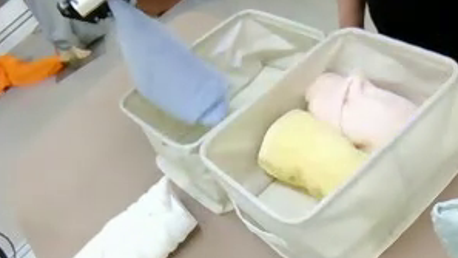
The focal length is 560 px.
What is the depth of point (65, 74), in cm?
339.8
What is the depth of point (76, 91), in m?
3.170
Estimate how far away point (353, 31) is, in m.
0.732
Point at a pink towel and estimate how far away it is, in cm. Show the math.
Pixel: (353, 105)
Edge pixels: (344, 134), (371, 83)
Apparent size = sqrt((371 - 344)^2 + (134 - 83)^2) = 58 px
Real size ≈ 7.8 cm
Depth = focal length * real size / apparent size = 560 * 7.8 / 58 = 75.3 cm
